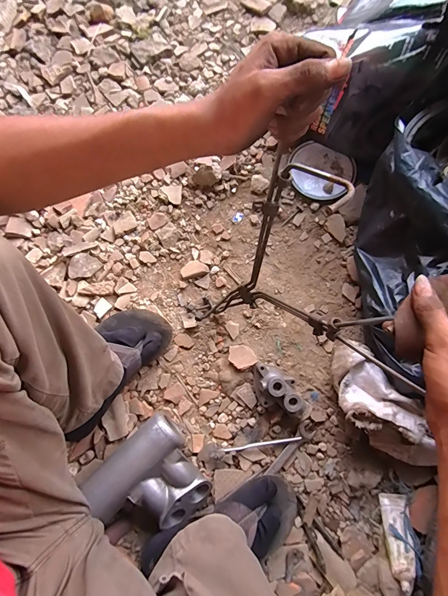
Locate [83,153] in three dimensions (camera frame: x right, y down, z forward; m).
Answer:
(-0.114, -0.118, 0.263)

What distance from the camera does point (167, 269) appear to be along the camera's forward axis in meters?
0.660

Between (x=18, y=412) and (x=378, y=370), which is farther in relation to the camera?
(x=378, y=370)

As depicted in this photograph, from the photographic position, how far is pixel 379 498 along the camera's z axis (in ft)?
1.869

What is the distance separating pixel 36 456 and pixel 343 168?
2.351 feet

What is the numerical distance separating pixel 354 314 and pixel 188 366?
1.119 feet

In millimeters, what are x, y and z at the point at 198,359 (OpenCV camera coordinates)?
(-50, 120, 628)

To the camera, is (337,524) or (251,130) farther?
(337,524)

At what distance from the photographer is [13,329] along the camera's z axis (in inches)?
9.93

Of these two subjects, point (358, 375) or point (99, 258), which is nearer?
point (358, 375)

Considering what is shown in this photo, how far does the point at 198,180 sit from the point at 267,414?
0.492 m

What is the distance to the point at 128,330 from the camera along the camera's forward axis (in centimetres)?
59.0

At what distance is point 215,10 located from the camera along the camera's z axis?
778 millimetres

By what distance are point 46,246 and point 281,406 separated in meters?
0.561

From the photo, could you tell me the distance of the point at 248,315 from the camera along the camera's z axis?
25.07 inches

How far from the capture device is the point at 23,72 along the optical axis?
73.4cm

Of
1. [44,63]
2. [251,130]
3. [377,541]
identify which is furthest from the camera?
[44,63]

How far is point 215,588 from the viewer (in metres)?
0.352

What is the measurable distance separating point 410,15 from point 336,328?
0.551 meters

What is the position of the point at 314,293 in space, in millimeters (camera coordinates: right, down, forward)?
(181, -8, 646)

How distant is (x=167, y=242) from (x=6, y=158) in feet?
1.367

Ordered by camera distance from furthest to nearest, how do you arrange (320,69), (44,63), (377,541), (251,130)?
(44,63) > (377,541) > (251,130) > (320,69)

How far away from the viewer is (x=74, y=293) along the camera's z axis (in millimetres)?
633
